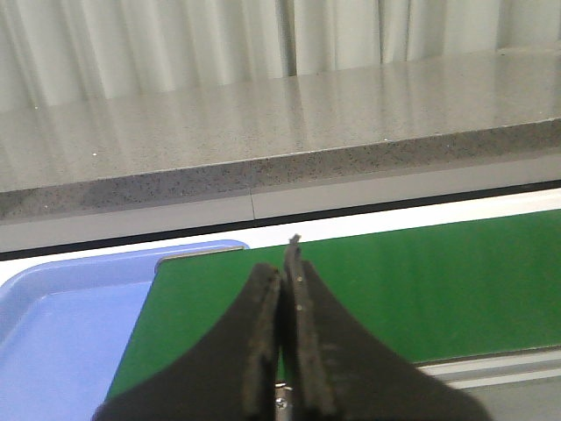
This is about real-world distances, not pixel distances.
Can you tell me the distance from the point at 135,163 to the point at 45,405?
303mm

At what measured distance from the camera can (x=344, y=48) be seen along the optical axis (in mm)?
984

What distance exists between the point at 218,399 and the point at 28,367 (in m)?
0.400

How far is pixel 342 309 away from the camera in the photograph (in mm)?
86

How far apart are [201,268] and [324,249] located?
0.351 feet

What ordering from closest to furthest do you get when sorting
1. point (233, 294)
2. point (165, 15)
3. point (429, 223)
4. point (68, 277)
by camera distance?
point (233, 294) < point (68, 277) < point (429, 223) < point (165, 15)

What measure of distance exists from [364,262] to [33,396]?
28.6 centimetres

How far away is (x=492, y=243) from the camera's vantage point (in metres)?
0.346

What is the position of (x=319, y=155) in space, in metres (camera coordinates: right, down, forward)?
(0.047, -0.043, 0.528)

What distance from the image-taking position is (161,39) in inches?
37.72

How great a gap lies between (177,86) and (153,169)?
0.521 meters

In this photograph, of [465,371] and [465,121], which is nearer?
[465,371]

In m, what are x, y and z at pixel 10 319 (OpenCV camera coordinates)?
(-0.265, 0.126, 0.424)

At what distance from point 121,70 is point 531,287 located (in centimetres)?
93.0

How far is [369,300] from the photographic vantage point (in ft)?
0.995

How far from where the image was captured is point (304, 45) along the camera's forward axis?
38.49 inches

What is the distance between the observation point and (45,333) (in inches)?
16.31

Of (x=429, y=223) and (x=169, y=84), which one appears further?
(x=169, y=84)

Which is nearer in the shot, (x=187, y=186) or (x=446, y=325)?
(x=446, y=325)

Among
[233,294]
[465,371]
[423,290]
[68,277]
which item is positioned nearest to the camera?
[465,371]

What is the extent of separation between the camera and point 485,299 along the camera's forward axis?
0.946 ft

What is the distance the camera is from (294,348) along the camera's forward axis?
0.276 ft

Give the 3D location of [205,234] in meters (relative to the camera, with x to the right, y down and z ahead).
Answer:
(-0.101, 0.058, 0.572)
